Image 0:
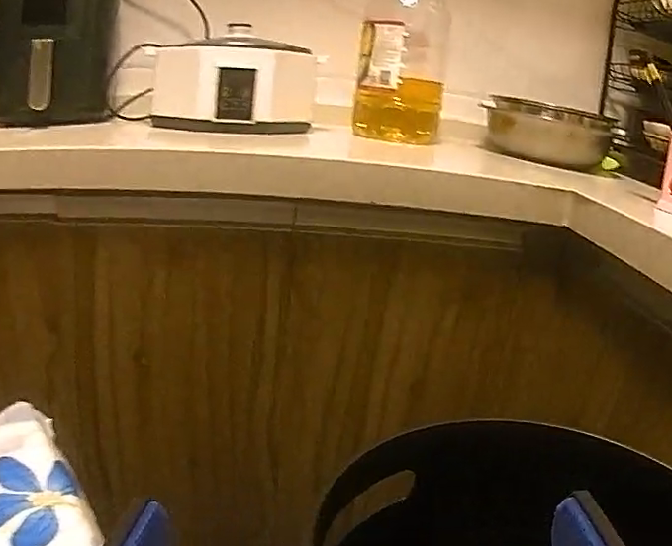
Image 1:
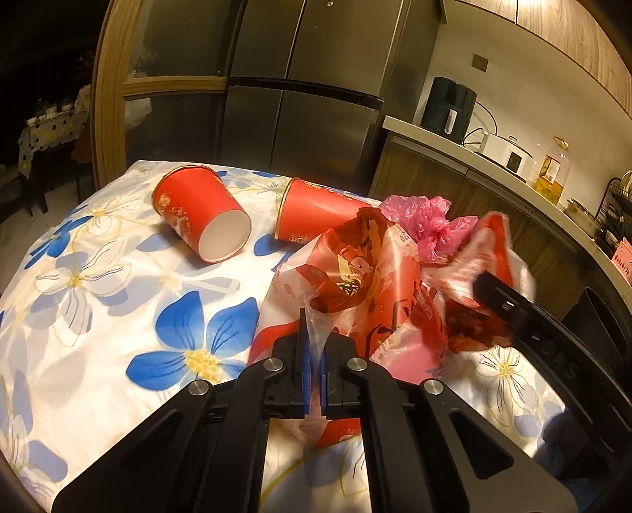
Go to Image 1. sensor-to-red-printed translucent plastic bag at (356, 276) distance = 5.2 in
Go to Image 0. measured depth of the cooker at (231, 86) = 35.0 in
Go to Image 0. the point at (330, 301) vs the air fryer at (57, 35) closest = The point at (330, 301)
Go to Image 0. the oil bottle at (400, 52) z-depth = 39.2 in
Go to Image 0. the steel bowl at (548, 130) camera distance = 41.4 in
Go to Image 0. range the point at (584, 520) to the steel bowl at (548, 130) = 41.7 in
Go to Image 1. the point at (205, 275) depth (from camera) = 7.2 in
